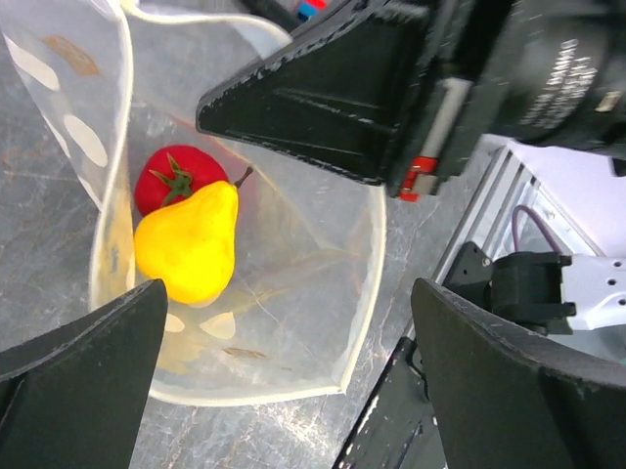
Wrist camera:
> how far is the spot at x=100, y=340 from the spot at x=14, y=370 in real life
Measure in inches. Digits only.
1
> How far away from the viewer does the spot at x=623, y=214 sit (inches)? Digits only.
26
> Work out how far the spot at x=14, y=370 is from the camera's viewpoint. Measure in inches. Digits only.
3
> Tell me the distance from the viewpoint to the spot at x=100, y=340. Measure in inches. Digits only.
4
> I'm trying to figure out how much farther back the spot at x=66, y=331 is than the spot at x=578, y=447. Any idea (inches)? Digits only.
1
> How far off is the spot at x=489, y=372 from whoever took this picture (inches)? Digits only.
4
